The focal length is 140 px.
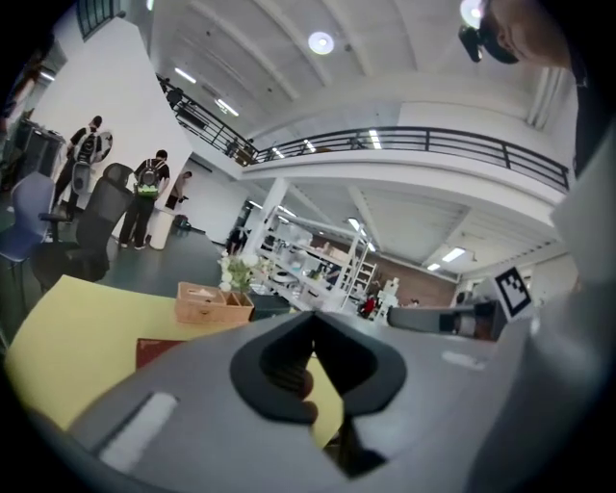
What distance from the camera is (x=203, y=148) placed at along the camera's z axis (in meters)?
3.160

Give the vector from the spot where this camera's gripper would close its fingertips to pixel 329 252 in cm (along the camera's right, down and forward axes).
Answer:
(26.8, 13.5, 187.0)

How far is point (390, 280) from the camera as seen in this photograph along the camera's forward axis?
19.188ft

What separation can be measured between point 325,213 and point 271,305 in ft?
15.846

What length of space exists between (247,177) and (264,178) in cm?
97.5

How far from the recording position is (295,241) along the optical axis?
2.554 meters

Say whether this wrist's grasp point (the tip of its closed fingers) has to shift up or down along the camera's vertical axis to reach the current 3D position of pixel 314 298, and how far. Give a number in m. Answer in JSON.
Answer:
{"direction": "down", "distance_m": 0.785}

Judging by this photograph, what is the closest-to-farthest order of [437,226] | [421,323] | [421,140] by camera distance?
1. [421,323]
2. [421,140]
3. [437,226]

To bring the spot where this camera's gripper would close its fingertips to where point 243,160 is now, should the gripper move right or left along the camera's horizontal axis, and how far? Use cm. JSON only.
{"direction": "left", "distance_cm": 235.1}

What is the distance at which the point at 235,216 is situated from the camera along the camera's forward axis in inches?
229.90

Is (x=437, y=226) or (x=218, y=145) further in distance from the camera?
(x=218, y=145)

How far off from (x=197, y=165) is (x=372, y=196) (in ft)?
18.081

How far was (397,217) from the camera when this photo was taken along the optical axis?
308.5 centimetres

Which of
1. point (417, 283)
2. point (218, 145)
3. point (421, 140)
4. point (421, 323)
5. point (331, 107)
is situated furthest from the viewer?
point (417, 283)

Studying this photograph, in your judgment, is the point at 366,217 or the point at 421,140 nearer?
the point at 421,140

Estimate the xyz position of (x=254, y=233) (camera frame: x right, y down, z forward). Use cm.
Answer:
(-115.8, -11.8, 293.3)

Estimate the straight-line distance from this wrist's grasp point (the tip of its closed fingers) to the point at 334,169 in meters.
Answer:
2.449

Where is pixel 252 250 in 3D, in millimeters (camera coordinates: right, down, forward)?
(-1197, 247, 2916)

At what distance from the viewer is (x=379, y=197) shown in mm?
2748

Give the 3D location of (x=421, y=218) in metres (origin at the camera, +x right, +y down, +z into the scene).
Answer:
(2.374, -0.447, 2.632)

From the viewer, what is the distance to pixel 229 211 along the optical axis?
555.8 cm

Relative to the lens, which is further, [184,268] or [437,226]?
[437,226]

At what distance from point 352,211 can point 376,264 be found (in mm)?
3579

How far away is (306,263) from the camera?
8.079ft

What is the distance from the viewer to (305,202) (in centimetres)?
436.4

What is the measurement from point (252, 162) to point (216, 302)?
5.517 metres

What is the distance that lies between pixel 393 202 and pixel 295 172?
2084 mm
